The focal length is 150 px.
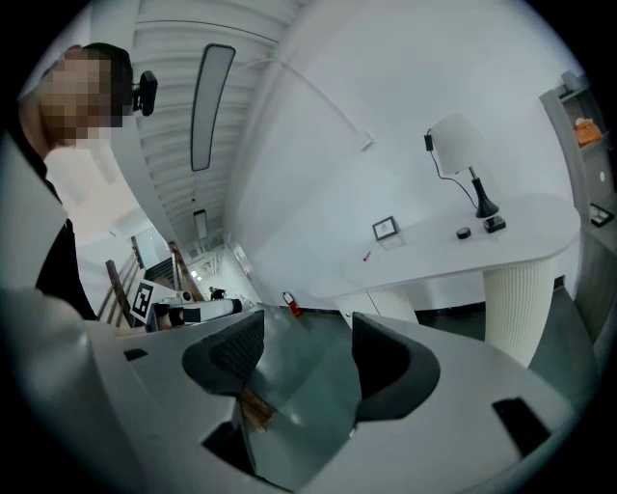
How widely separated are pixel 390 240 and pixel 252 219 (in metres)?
1.96

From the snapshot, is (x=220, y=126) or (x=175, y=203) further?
(x=175, y=203)

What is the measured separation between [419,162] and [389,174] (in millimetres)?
182

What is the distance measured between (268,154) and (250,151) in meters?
0.40

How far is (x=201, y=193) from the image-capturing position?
210.1 cm

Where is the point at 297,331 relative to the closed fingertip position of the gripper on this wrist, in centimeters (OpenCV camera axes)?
(-15.4, 121.3, 181.0)

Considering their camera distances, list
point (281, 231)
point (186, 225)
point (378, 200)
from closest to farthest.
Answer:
point (378, 200) → point (281, 231) → point (186, 225)

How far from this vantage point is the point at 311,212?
1.30m

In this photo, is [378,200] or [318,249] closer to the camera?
[378,200]

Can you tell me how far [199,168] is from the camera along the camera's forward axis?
4.378 ft

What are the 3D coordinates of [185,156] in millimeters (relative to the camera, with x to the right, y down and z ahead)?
(-1533, -1087, 1327)

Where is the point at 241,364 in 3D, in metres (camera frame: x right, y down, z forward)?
(-0.036, 0.065, 0.061)

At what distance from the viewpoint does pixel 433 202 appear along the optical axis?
64.2 centimetres

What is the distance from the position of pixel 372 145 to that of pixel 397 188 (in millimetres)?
301

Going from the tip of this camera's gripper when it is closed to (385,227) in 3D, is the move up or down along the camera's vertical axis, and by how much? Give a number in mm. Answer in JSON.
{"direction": "up", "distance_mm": 163}

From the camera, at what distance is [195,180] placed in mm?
1773

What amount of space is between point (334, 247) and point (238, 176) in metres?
1.76

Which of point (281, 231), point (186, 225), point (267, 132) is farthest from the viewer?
point (186, 225)

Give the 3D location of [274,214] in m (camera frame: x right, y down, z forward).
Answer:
(-0.413, -0.353, 1.706)

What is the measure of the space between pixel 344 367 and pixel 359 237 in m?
1.11

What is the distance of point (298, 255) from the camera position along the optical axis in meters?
1.72

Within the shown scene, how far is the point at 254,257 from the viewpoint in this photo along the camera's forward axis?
274.1 cm

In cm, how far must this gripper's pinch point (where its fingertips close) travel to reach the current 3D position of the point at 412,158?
92.5

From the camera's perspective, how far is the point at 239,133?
1.53 meters

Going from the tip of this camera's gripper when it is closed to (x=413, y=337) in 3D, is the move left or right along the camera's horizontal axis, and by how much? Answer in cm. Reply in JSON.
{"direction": "right", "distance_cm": 5.0}

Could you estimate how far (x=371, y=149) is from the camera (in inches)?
29.34

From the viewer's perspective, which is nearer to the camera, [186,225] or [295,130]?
[295,130]
